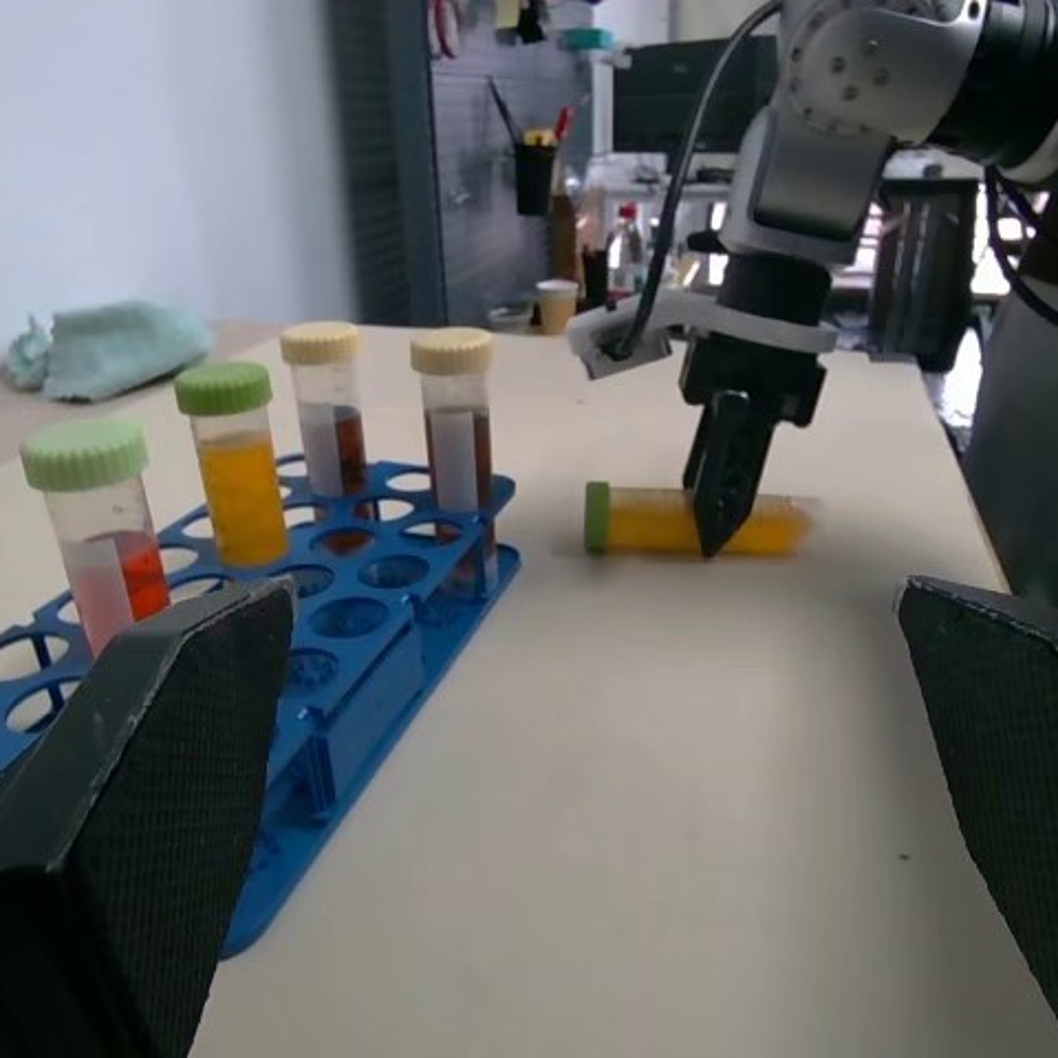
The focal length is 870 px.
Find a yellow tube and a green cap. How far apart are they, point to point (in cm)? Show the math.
Yellow tube: at (627, 519), depth ≈ 42.3 cm
Green cap: at (71, 457), depth ≈ 25.1 cm
Offset in the image plane ≈ 18.4 cm
Depth offset = 42.3 - 25.1 = 17.2 cm
Total distance = √(offset in the image plane² + depth offset²) = √(18.4² + 17.2²) = 25.2 cm
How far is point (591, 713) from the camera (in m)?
0.324
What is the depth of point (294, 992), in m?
0.223
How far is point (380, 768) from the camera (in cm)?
30.0
